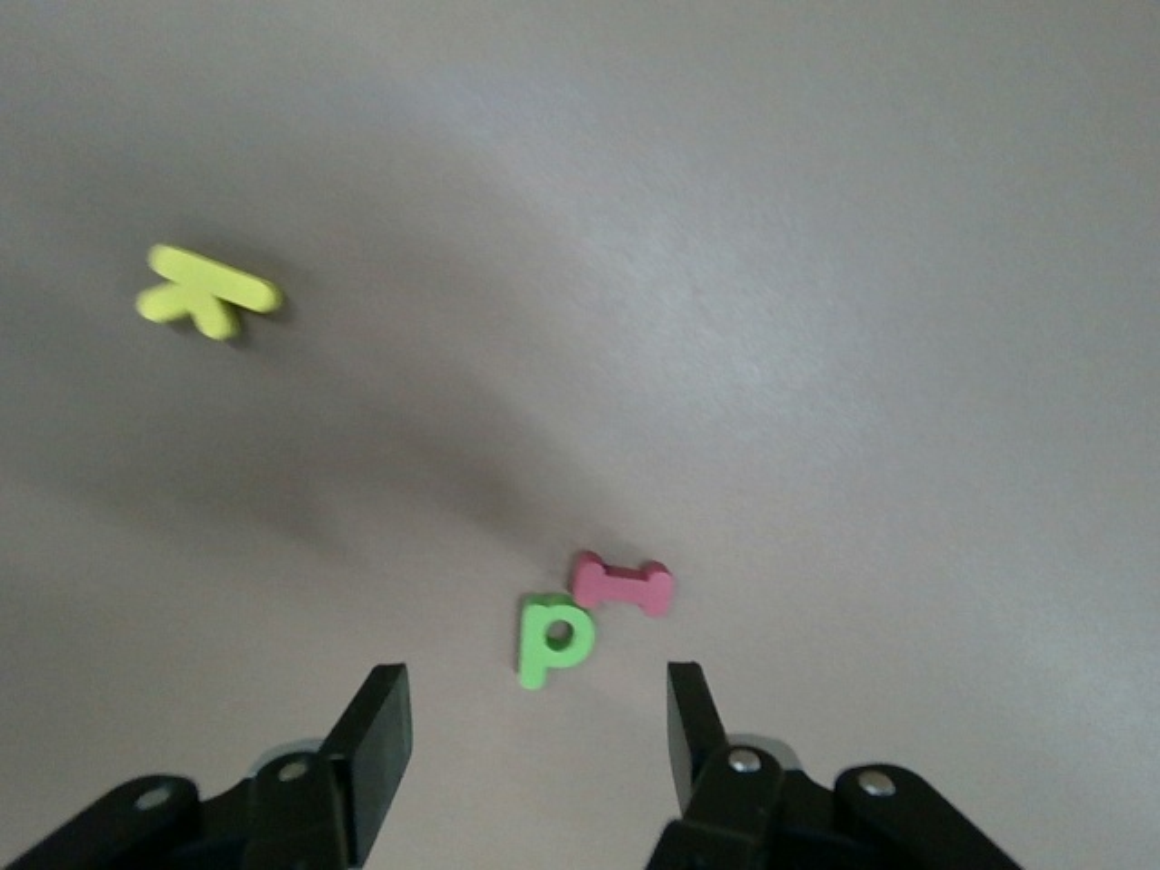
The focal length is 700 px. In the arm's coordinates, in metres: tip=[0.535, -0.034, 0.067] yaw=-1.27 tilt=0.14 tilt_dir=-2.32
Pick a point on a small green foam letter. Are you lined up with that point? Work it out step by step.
Small green foam letter: at (546, 647)
Spot straight below the gripper: (533, 563)
Gap right in the image ~ 0.004 m
Gap up in the image ~ -0.028 m
Image right, in the arm's axes = (cos(yaw), sin(yaw)) = (cos(-1.27), sin(-1.27)) = (0.296, -0.955)
Image up, in the arm's axes = (-sin(yaw), cos(yaw)) = (0.955, 0.296)
Move = gap right * image right + gap up * image up = 0.004 * (0.296, -0.955) + (-0.028) * (0.955, 0.296) = (-0.026, -0.012) m
Target = tip + move = (0.535, -0.034) + (-0.026, -0.012) = (0.509, -0.046) m
Distance to move = sqrt((-0.026)**2 + (-0.012)**2) = 0.029 m
Lined up (within 0.02 m)? 0.029 >= 0.02, so no
